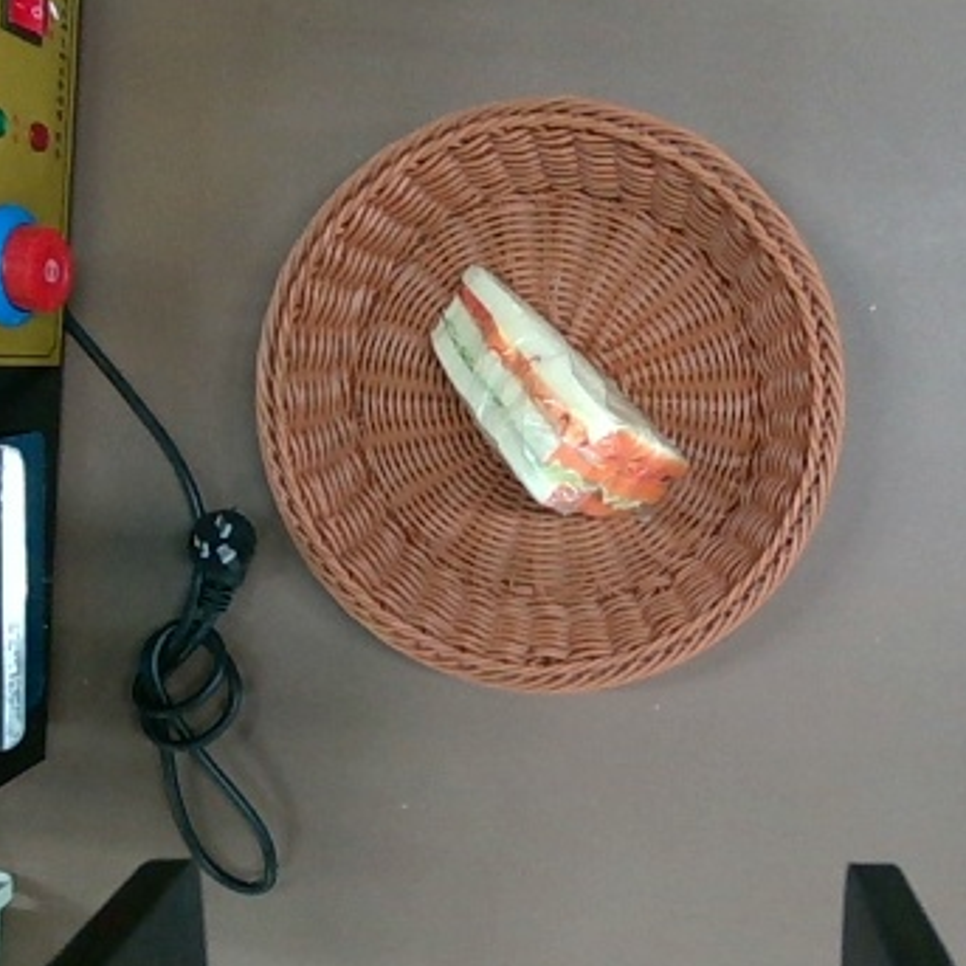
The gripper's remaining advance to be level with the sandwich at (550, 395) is 13 in.
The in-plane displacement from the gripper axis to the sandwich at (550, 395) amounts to 1 in to the left and 2 in up.
